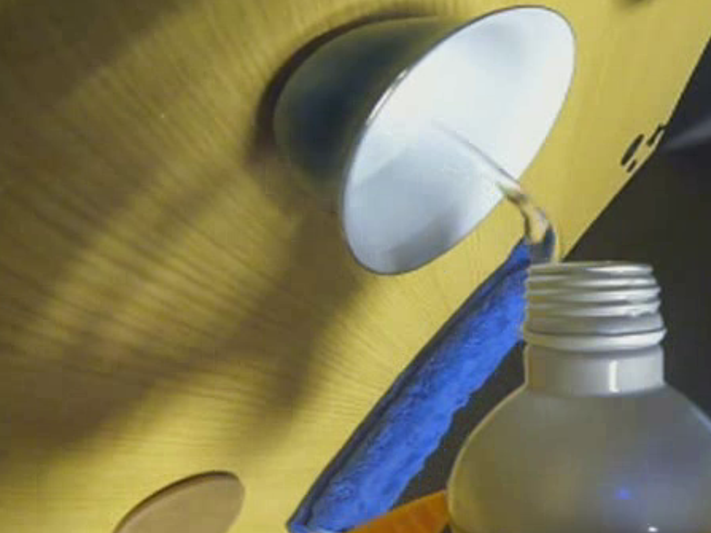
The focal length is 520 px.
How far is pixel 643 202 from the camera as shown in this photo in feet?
1.852

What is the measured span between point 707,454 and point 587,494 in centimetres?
2.4

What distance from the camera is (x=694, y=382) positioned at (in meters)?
0.433

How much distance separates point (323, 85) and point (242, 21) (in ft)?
0.086

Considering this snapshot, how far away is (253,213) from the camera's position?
14.0 cm

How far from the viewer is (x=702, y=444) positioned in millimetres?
66

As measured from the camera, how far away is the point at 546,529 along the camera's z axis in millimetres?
68

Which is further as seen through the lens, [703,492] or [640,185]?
[640,185]

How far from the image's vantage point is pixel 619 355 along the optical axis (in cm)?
7.5

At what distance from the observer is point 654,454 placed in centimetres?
6.6

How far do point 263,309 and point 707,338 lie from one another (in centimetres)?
50.0

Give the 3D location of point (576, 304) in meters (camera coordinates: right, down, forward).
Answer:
(0.037, 0.007, 0.078)

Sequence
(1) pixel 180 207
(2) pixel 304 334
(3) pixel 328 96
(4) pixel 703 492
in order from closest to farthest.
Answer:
(4) pixel 703 492 → (3) pixel 328 96 → (1) pixel 180 207 → (2) pixel 304 334

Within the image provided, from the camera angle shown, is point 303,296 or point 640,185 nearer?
point 303,296

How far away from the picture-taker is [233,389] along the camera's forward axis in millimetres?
180

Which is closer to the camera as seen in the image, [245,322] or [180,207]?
[180,207]

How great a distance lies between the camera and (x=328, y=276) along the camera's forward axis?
19.0 cm

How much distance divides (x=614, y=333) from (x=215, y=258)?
106 millimetres

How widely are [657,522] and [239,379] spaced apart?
151mm

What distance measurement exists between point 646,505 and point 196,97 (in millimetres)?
122

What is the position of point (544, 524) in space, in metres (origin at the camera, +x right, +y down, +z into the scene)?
(0.027, 0.048, 0.068)

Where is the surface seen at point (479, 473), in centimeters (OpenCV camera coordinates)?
(2.0, 4.3, 8.4)

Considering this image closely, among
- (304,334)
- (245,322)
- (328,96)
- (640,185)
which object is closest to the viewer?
(328,96)
